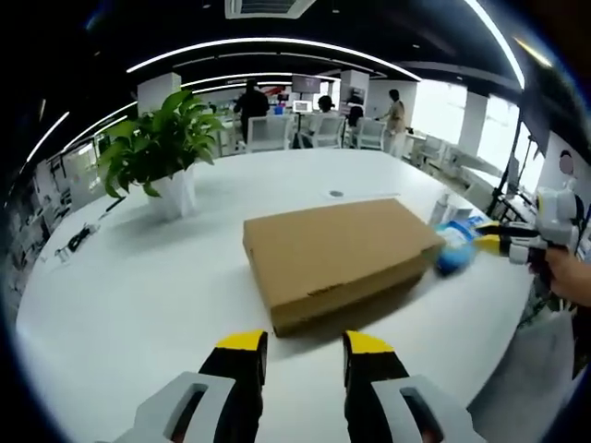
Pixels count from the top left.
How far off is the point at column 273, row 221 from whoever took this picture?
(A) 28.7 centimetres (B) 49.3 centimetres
A

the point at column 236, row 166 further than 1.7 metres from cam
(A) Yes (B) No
B

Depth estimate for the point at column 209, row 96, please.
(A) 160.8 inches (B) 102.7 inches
A

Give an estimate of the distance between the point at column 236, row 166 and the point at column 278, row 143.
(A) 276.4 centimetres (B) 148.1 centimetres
B

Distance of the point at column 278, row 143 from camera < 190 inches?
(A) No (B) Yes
B

